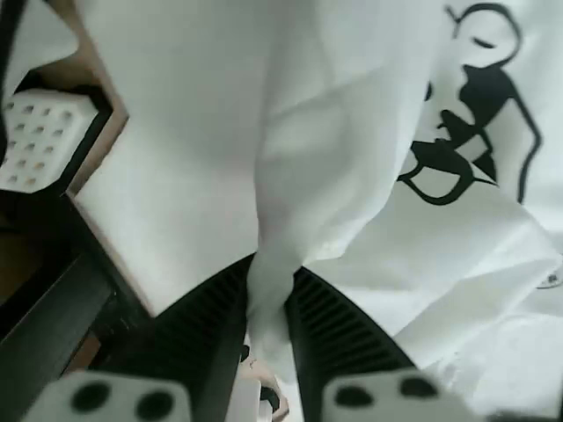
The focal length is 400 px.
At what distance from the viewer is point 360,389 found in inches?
2.97

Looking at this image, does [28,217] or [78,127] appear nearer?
[78,127]

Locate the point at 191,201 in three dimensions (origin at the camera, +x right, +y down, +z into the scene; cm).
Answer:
(-5.5, -0.5, 21.9)

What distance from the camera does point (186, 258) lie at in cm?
23.4

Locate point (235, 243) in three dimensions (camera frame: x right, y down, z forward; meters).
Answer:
(-0.032, 0.019, 0.229)

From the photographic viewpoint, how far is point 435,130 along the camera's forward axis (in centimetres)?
18.8

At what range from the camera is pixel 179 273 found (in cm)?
23.9

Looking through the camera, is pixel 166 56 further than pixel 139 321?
No

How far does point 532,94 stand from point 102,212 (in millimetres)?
226

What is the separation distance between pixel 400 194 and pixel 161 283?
15.2 cm

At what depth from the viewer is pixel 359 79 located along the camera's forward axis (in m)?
0.161

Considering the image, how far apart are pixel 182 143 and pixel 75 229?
0.269 feet

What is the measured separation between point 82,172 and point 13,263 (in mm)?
70

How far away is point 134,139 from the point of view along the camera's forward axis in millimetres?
204

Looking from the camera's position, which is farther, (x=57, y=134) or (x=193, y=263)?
(x=193, y=263)

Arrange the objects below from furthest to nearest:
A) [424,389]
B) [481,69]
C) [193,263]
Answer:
1. [193,263]
2. [481,69]
3. [424,389]

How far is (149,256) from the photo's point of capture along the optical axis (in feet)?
0.768

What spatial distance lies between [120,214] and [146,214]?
0.014 metres

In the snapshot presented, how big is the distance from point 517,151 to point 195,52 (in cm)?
16.1

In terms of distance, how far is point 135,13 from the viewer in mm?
180

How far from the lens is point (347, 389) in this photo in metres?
0.075

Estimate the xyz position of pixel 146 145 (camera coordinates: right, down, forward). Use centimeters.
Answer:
(-7.4, -3.4, 20.6)

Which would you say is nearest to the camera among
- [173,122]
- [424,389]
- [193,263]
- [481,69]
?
[424,389]
